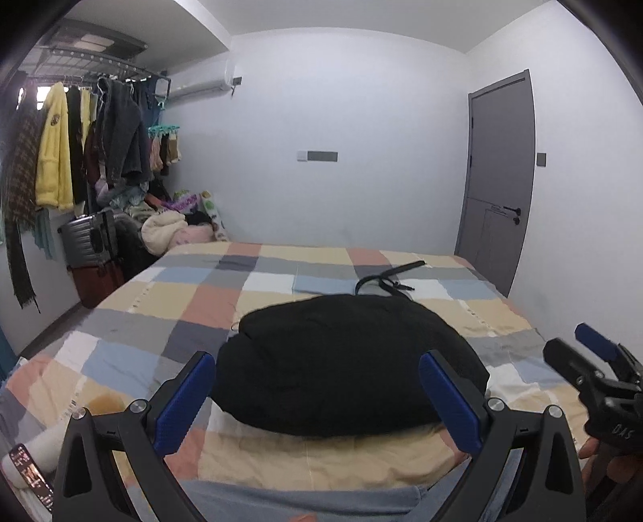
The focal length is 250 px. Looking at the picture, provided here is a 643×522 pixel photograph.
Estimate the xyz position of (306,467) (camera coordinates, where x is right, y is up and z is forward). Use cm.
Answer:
(-2.0, -30.6, 32.3)

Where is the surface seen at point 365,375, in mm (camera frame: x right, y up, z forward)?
(75, -152, 372)

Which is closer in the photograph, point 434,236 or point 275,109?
point 275,109

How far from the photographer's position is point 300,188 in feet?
6.793

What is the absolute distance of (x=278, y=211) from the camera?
216.4 centimetres

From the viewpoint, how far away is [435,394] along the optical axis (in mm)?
90

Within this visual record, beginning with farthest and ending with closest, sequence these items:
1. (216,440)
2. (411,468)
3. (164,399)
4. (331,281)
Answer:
(331,281), (216,440), (411,468), (164,399)

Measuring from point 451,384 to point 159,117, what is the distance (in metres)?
2.930

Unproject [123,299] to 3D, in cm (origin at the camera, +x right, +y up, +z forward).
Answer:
(-77.7, -7.3, 75.8)

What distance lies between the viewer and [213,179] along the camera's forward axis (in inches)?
80.23

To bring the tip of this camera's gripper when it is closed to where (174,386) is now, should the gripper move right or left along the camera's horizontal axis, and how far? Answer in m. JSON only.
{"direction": "left", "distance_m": 0.054}

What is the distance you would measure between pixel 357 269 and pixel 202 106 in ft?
7.069

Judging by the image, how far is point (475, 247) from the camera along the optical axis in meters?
1.828

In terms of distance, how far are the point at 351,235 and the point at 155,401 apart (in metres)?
2.243

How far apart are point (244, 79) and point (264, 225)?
147.3 cm

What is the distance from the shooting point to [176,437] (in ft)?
0.212

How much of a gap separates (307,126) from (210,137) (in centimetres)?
91.7

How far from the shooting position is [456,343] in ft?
1.472

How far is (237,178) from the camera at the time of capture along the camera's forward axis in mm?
2038

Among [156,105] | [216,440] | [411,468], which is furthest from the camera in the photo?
[156,105]

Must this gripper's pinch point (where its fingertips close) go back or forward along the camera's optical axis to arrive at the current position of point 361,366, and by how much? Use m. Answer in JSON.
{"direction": "forward", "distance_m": 0.251}

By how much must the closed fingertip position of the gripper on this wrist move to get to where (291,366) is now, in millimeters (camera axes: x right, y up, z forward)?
(-43, -103, 250)

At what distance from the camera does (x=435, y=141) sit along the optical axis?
179.7cm

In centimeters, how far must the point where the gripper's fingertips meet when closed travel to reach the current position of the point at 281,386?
26.7

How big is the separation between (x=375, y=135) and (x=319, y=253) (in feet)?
4.420

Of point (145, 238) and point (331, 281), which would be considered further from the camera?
point (145, 238)

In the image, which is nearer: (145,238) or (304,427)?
(304,427)
